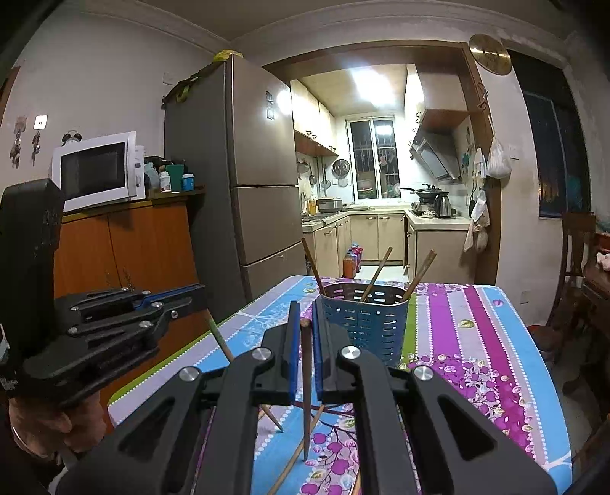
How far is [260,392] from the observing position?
6.4 cm

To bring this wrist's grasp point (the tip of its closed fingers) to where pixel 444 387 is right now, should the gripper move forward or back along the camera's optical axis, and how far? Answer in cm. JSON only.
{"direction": "back", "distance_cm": 7.3}

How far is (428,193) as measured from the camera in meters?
2.00

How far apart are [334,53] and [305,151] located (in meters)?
1.72

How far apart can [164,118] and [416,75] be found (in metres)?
1.87

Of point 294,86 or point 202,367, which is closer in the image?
point 202,367

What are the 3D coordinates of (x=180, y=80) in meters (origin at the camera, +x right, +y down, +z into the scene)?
(-0.885, -1.201, 1.119)

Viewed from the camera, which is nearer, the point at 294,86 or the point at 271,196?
the point at 271,196

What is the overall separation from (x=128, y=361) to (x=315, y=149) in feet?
10.21

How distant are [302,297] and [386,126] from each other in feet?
11.46

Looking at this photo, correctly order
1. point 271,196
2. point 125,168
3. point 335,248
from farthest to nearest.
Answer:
point 335,248 → point 271,196 → point 125,168

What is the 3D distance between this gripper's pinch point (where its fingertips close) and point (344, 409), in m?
0.27

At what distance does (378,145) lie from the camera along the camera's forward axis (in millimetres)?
3311

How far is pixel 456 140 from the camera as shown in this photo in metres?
1.73

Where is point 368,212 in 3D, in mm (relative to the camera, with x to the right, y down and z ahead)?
(841, -532, 3074)

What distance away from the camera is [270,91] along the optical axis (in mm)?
1077

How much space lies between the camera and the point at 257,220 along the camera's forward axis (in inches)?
42.33

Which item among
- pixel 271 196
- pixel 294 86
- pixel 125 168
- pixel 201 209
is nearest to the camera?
pixel 125 168

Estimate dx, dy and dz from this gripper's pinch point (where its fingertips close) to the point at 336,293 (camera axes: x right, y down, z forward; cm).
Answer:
(5.6, 4.3, 30.9)

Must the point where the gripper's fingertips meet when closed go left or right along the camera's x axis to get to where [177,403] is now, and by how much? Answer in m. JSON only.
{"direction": "left", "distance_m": 0.039}

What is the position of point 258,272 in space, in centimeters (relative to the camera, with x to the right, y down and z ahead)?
(-22.8, 9.7, 108.5)

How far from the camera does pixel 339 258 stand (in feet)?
8.69

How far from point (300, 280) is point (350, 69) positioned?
7.330 feet

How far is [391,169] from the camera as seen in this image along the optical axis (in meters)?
3.36

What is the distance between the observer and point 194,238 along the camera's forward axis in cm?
113.7

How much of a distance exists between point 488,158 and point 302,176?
235.6 centimetres

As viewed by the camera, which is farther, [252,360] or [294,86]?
[294,86]
